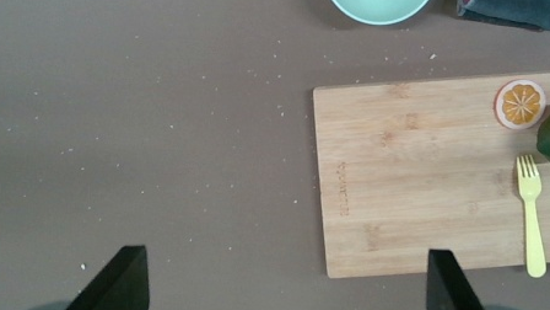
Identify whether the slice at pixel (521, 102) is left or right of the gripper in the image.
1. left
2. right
2. right
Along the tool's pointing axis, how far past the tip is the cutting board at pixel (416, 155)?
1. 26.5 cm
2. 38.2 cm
2. 38.2 cm
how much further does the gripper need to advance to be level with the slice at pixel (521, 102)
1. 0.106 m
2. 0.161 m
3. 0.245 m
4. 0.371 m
4. 0.371 m
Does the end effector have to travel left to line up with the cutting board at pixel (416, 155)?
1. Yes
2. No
2. No
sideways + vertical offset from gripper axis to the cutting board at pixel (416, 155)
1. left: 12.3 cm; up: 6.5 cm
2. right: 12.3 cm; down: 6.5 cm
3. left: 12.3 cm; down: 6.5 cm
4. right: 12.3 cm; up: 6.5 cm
2. right: 12.3 cm; down: 6.5 cm
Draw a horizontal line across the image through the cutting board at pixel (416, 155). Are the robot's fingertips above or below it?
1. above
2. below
2. below
